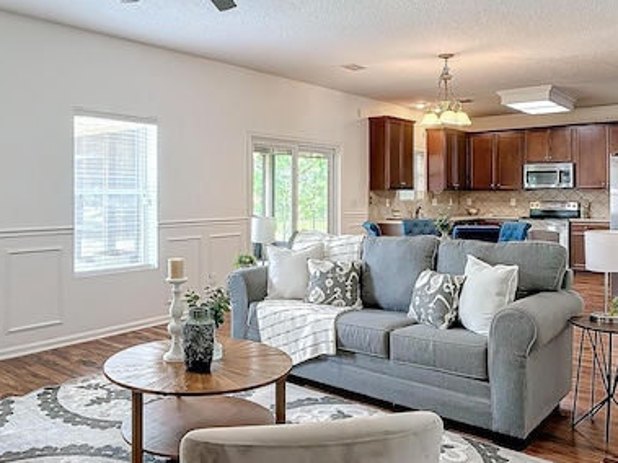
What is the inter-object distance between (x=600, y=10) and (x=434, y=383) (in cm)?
331

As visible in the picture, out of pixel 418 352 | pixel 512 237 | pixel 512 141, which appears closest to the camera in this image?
pixel 418 352

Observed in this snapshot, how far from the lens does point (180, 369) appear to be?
265 centimetres

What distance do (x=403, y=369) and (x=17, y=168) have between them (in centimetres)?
339

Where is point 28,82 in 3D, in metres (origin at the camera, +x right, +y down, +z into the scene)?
(-2.36, -1.25, 4.41)

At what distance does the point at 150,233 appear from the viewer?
5534mm

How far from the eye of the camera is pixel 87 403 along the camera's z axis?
343 cm

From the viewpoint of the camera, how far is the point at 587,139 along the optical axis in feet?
31.3

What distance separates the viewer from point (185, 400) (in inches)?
121

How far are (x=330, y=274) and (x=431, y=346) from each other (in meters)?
1.00

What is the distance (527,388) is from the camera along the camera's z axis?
3.01 m

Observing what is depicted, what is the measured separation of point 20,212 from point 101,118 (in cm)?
118

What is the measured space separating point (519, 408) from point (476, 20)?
3.23 metres

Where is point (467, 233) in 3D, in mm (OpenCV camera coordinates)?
(1879, 11, 6986)

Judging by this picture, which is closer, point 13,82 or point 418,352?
point 418,352

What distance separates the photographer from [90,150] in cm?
497

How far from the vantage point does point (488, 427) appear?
313 cm

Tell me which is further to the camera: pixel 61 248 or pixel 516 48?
pixel 516 48

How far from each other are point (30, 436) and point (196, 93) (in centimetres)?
394

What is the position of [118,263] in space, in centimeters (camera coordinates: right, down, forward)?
(-186, 31, 529)

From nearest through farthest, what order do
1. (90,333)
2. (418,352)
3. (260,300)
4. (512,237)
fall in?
(418,352) < (260,300) < (90,333) < (512,237)

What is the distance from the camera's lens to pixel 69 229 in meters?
4.80

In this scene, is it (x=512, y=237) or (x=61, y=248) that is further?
(x=512, y=237)
